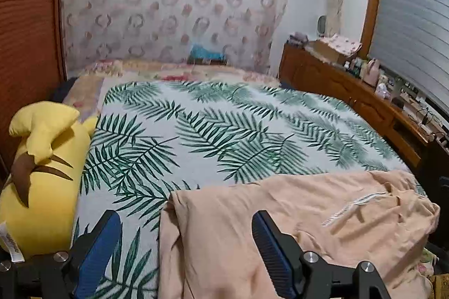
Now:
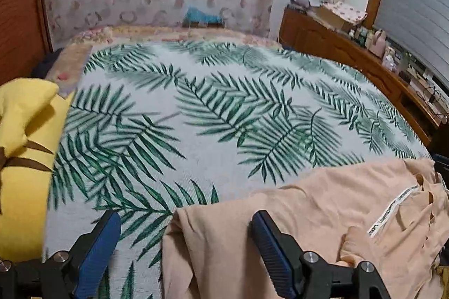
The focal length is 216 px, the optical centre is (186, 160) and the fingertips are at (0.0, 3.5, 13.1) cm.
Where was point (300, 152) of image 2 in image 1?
[267, 166]
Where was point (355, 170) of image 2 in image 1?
[316, 178]
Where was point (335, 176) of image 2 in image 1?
[294, 181]
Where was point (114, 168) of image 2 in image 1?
[130, 170]
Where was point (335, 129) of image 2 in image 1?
[303, 150]
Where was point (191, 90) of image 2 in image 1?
[187, 121]
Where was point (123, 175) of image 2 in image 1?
[136, 175]
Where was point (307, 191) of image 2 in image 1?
[264, 187]
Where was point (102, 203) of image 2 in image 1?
[121, 191]
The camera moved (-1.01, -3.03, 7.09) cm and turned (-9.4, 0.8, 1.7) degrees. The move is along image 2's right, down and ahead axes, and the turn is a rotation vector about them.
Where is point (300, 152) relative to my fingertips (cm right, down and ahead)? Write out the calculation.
In image 1: (267, 166)
Lens distortion: too large to triangulate
Depth by eye ≈ 18.3 cm
Right of the camera ≈ 10.7 cm
Down from the camera ≈ -0.7 cm
Offset = (right, down, depth) − fingertips = (10.7, -0.7, 18.3) − (0.0, 3.5, 13.1) = (10.7, -4.2, 5.2) cm
Between the fingers? no
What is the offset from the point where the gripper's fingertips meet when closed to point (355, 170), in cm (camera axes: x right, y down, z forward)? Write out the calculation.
In image 1: (316, 178)
Lens distortion: too large to triangulate
Depth by eye ≈ 16.6 cm
Right of the camera ≈ 16.9 cm
Down from the camera ≈ 1.0 cm
Offset = (right, down, depth) − fingertips = (16.9, 1.0, 16.6) − (0.0, 3.5, 13.1) = (16.9, -2.5, 3.5) cm
Between the fingers? no
